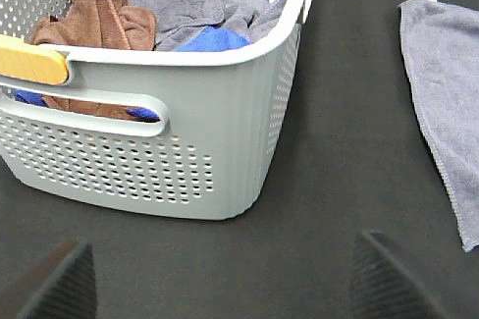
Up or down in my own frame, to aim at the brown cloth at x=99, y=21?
up
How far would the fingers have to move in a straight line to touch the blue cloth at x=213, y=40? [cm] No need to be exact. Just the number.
38
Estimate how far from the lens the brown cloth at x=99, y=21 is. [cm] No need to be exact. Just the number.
49
